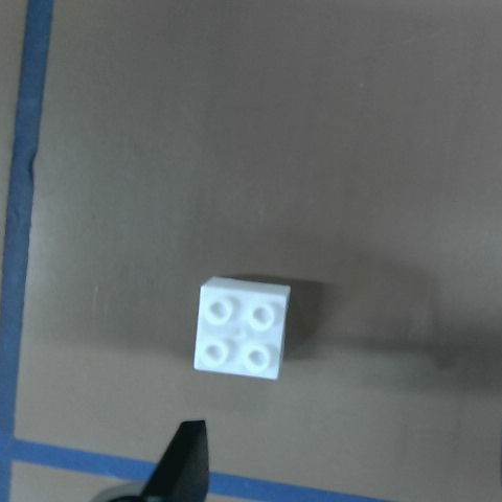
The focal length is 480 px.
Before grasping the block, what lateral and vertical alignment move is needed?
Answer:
4.2 centimeters left and 3.3 centimeters up
